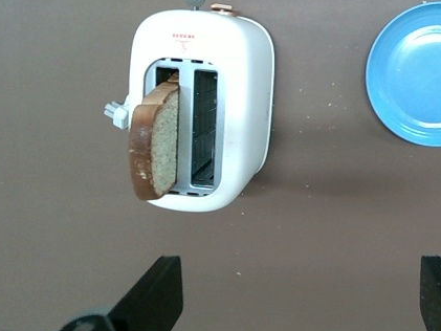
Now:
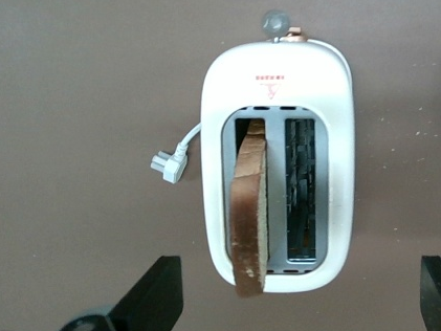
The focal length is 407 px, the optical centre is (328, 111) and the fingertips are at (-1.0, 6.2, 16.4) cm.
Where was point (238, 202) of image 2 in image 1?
[137, 120]
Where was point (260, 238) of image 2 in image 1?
[154, 151]
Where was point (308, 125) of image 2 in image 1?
[213, 77]
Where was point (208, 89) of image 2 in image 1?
[137, 42]
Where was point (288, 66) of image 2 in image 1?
[199, 28]
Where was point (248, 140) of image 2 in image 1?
[164, 84]
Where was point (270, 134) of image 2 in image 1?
[183, 82]
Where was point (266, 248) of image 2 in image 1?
[172, 170]
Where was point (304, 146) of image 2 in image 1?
[211, 95]
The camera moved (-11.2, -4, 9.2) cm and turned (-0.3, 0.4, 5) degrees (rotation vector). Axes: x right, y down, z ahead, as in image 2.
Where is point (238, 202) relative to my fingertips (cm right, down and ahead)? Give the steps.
Same point in image 1: (137, 120)
Lens distortion: small
With the camera's turn undone = (137, 120) rotated by (0.3, -0.4, -5) degrees = (135, 135)
Parallax in x = 135 - 238 = -103 px
Pixels from centre = 135 - 328 = -193 px
Depth = (focal length * move right - pixels from centre * move ahead) / parallax = (407 * (-11.2) - (-193) * 9.2) / (-103) = (-4558.4 - (-1775.6)) / (-103) = -2782.8 / (-103) = 27.0 cm
Right of the camera = (x - centre x) * depth / focal length = (238 - 328) * 27.0 / 407 = -6.0 cm
Down from the camera = (y - centre y) * depth / focal length = (202 - 111) * 27.0 / 407 = 6.0 cm
From the fingertips = (right, down, depth) - fingertips = (-6.0, 6.0, 27.0) - (-1.0, 6.2, 16.4) = (-5.0, -0.2, 10.6) cm
Is that point where the fingertips would close? no
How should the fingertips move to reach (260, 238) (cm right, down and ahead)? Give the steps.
Same point in image 1: (154, 151)
Lens distortion: small
With the camera's turn undone = (154, 151) rotated by (0.3, -0.4, -5) degrees = (155, 164)
Parallax in x = 155 - 260 = -105 px
Pixels from centre = 155 - 328 = -173 px
Depth = (focal length * move right - pixels from centre * move ahead) / parallax = (407 * (-11.2) - (-173) * 9.2) / (-105) = (-4558.4 - (-1591.6)) / (-105) = -2966.8 / (-105) = 28.3 cm
Right of the camera = (x - centre x) * depth / focal length = (260 - 328) * 28.3 / 407 = -4.7 cm
Down from the camera = (y - centre y) * depth / focal length = (238 - 111) * 28.3 / 407 = 8.8 cm
From the fingertips = (right, down, depth) - fingertips = (-4.7, 8.8, 28.3) - (-1.0, 6.2, 16.4) = (-3.7, 2.6, 11.9) cm
Is that point where the fingertips would close? no
